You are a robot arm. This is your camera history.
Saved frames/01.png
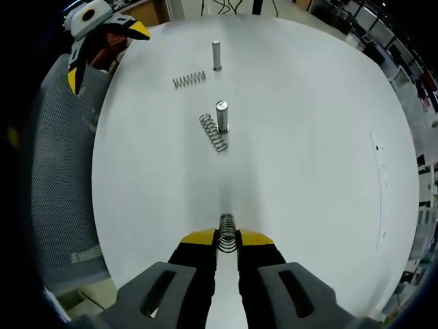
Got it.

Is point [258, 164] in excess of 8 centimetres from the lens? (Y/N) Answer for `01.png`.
Y
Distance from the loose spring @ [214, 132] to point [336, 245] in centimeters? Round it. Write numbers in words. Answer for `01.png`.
Twenty-six centimetres
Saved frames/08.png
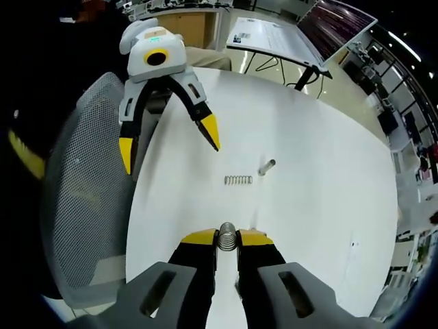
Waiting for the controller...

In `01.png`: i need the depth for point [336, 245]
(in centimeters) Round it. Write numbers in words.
Sixteen centimetres
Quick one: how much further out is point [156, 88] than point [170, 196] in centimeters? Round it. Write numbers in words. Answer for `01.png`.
Three centimetres
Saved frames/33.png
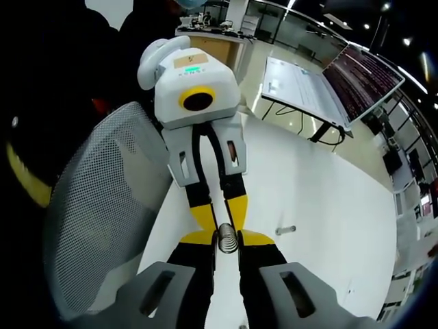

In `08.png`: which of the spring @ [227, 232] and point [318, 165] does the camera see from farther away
Point [318, 165]
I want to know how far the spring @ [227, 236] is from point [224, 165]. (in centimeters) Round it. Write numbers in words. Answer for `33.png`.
Seven centimetres
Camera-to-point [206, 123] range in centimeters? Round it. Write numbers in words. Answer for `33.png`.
Fifteen centimetres
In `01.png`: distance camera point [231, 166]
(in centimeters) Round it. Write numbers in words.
Eighteen centimetres
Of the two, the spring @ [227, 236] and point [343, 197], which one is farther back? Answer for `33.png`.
Point [343, 197]
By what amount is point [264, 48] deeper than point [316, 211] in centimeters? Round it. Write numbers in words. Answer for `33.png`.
Three hundred ten centimetres
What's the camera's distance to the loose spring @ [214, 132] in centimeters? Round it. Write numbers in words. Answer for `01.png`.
Eighteen centimetres
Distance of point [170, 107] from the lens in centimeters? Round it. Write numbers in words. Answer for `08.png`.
Thirty-two centimetres
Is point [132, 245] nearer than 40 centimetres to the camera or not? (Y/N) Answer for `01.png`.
Y
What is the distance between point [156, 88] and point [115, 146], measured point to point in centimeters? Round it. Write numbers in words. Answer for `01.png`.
Twelve centimetres
